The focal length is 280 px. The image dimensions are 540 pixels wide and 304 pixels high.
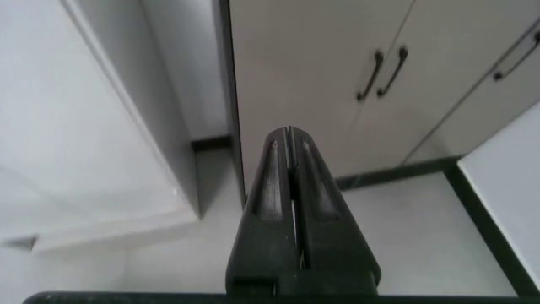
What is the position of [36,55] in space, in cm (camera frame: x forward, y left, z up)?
(35.9, 30.0, 12.2)

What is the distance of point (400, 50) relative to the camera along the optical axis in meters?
0.521

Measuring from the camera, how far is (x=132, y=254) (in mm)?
928

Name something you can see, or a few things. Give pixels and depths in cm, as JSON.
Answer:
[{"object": "black cabinet", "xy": [338, 51], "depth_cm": 48.3}]

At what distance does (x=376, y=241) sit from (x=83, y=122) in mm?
987

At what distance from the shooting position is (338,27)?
44.0 cm

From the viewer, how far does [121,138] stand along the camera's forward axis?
0.533m

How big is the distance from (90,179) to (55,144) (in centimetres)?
14.4

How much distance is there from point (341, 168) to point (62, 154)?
74.4 centimetres

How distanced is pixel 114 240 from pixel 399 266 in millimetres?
1015

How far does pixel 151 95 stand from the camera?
0.599m

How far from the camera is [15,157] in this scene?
0.508 metres

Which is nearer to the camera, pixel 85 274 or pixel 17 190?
pixel 17 190

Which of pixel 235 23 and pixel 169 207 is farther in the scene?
pixel 169 207

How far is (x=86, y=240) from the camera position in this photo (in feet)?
2.997

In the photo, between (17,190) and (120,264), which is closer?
(17,190)

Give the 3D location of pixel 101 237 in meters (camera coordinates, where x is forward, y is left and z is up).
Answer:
(0.925, 0.558, -0.293)

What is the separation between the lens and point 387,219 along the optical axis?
1.078 m
